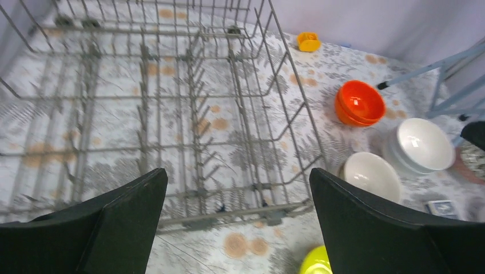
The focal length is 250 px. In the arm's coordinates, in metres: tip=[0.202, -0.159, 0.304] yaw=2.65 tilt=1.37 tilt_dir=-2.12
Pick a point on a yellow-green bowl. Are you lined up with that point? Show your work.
Yellow-green bowl: at (315, 256)
Going straight down, the gripper lands at: (196, 233)
Gap right in the image: about 0.188 m
Gap up in the image: about -0.035 m
Image right, in the arm's axes = (cos(yaw), sin(yaw)) = (cos(2.65), sin(2.65)) = (-0.882, 0.472)
Image up, in the arm's axes = (-sin(yaw), cos(yaw)) = (-0.472, -0.882)
Move = gap right * image right + gap up * image up = 0.188 * (-0.882, 0.472) + (-0.035) * (-0.472, -0.882) = (-0.149, 0.120) m
Goal = tip + move = (0.202, -0.159) + (-0.149, 0.120) = (0.053, -0.039) m
Distance to move = sqrt((-0.149)^2 + 0.120^2) = 0.191 m
Lined up (within 0.02 m)? 0.191 >= 0.02, so no
